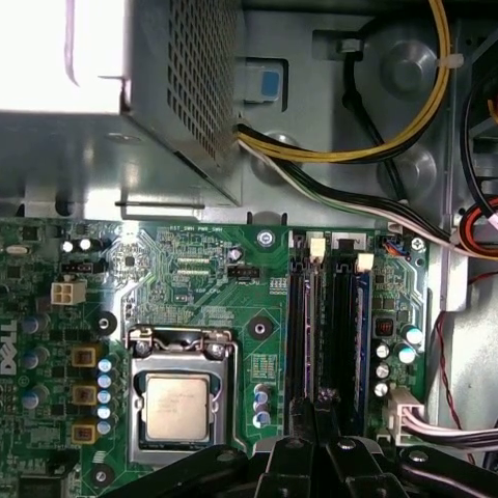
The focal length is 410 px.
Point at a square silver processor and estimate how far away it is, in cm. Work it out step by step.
Position in the image: (176, 412)
Edges: (176, 374), (176, 441)
Apparent size = 441 - 374 = 67 px
Physical size: about 3.3 cm
Distance from the camera = focal length * physical size / apparent size = 410 * 3.3 / 67 = 20.2 cm
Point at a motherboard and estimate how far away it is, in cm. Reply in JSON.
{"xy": [126, 347], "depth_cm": 19.4}
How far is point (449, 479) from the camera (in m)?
0.089
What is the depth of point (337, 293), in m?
0.187
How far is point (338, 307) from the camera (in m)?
0.185
